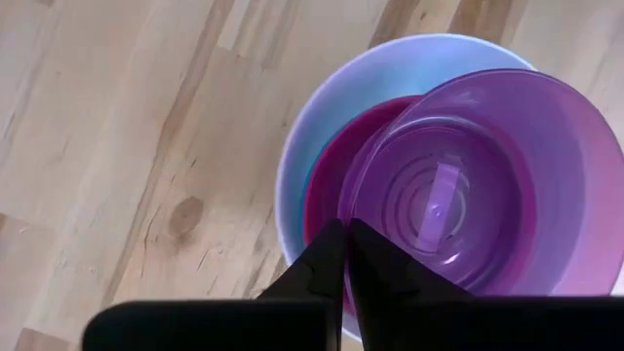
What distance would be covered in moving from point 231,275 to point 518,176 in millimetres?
174

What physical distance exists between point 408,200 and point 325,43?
0.118 metres

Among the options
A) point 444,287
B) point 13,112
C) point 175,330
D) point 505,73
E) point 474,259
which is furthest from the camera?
point 13,112

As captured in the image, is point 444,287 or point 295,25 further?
point 295,25

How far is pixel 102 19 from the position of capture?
0.625ft

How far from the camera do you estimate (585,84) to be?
21.9cm

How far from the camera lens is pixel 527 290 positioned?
143 mm

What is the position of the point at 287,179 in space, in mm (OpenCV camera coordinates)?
(-13, 2, 146)

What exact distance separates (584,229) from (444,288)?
0.118 metres

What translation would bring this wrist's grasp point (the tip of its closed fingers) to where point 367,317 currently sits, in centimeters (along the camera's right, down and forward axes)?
(0.2, 1.6, -3.1)

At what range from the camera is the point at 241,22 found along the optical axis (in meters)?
0.197

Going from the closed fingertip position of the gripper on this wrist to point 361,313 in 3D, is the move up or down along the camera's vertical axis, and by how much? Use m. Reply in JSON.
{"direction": "down", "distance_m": 0.018}

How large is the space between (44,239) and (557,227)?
0.284 m

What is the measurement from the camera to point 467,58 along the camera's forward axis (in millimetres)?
153

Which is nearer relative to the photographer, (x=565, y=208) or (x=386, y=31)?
(x=565, y=208)

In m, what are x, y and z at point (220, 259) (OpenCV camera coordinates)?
(-0.062, 0.055, 0.206)

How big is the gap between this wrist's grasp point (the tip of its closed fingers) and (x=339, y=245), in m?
0.027

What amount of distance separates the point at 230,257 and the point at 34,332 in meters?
0.131

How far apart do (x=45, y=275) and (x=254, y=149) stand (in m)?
0.154

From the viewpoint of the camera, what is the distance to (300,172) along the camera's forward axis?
0.492ft

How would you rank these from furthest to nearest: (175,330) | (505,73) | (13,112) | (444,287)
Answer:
(13,112) → (505,73) → (444,287) → (175,330)

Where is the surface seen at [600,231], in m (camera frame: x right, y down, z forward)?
(0.120, 0.024, 0.132)

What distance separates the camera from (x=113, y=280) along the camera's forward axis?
20.1cm

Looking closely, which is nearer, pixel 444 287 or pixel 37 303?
pixel 444 287

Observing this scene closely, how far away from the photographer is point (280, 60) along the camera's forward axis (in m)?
0.201

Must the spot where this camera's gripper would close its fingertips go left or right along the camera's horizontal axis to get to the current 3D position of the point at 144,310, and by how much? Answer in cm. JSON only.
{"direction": "left", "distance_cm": 2.9}

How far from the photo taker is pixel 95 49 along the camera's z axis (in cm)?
19.1
